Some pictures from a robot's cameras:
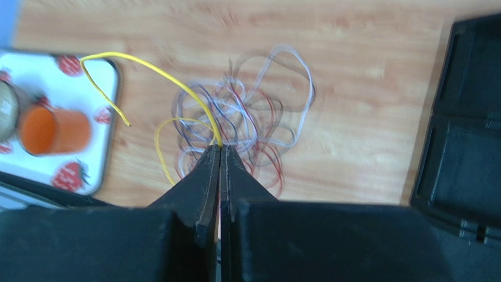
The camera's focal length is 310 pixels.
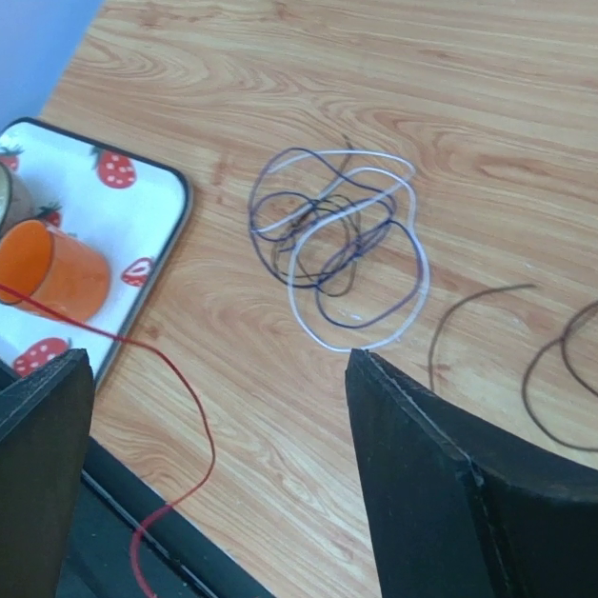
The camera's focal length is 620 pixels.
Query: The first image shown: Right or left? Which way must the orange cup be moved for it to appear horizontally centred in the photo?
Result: right
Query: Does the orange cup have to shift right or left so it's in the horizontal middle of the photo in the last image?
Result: right
